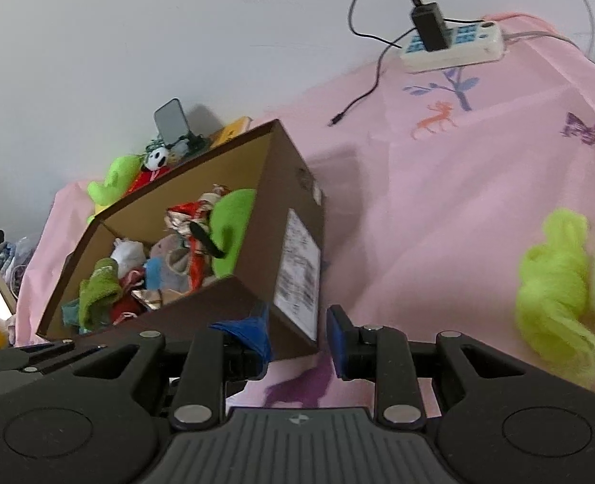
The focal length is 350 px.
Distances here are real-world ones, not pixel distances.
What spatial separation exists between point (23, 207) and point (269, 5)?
3.274 ft

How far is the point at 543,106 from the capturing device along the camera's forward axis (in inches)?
11.82

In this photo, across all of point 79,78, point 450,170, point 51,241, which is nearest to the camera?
point 450,170

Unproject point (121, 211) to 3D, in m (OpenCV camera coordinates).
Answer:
(-0.240, -0.039, 0.441)

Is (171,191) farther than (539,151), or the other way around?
(171,191)

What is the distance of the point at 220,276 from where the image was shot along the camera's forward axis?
0.275 meters

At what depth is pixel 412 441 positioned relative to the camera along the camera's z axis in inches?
1.96

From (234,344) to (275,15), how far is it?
58.9 centimetres

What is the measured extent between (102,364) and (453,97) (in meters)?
0.456

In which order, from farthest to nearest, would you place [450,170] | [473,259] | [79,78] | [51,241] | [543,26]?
[51,241], [79,78], [543,26], [450,170], [473,259]

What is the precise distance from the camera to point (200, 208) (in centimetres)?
30.3

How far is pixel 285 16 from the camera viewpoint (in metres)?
0.520

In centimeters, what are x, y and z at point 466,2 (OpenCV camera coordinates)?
(28.8, -40.3, 45.4)

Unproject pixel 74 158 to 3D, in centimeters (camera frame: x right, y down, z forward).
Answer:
(-57.7, -20.8, 77.0)

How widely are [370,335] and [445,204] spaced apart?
235 millimetres

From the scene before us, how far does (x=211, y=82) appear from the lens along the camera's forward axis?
621 mm

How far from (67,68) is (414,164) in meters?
0.732

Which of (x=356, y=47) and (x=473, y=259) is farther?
(x=356, y=47)

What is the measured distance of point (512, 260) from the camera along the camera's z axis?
0.229m

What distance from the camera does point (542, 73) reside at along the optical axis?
32.8 centimetres

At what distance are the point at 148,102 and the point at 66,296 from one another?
455 mm

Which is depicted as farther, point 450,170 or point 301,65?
point 301,65

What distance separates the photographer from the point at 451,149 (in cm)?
33.7
